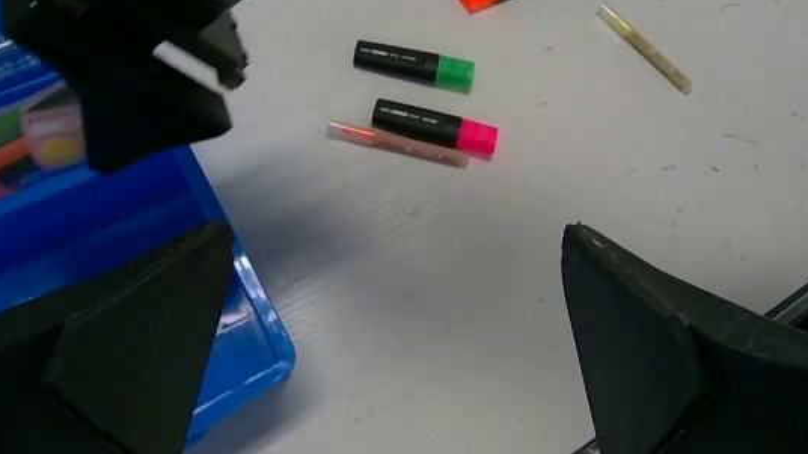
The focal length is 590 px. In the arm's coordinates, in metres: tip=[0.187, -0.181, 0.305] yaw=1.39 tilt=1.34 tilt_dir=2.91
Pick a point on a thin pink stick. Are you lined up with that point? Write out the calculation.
Thin pink stick: at (395, 142)
Going straight down, the gripper lands at: (323, 376)
Gap right in the image ≈ 0.044 m
Gap up in the image ≈ 0.182 m
Image right, in the arm's axes = (cos(yaw), sin(yaw)) = (cos(1.39), sin(1.39)) = (0.180, 0.984)
Image up, in the arm's axes = (-sin(yaw), cos(yaw)) = (-0.984, 0.180)
Move = gap right × image right + gap up × image up = 0.044 × (0.180, 0.984) + 0.182 × (-0.984, 0.180) = (-0.171, 0.076) m
Goal = tip + move = (0.187, -0.181) + (-0.171, 0.076) = (0.016, -0.105) m
Distance to move = √((-0.171)² + 0.076²) = 0.187 m
Lined up (within 0.02 m)? 0.187 ≥ 0.02, so no
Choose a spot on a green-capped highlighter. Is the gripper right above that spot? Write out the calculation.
Green-capped highlighter: at (415, 65)
Going straight down, the gripper lands at: (323, 376)
Gap right in the image ≈ 0.058 m
Gap up in the image ≈ 0.252 m
Image right, in the arm's axes = (cos(yaw), sin(yaw)) = (cos(1.39), sin(1.39)) = (0.180, 0.984)
Image up, in the arm's axes = (-sin(yaw), cos(yaw)) = (-0.984, 0.180)
Move = gap right × image right + gap up × image up = 0.058 × (0.180, 0.984) + 0.252 × (-0.984, 0.180) = (-0.238, 0.102) m
Goal = tip + move = (0.187, -0.181) + (-0.238, 0.102) = (-0.051, -0.079) m
Distance to move = √((-0.238)² + 0.102²) = 0.259 m
Lined up (within 0.02 m)? 0.259 ≥ 0.02, so no
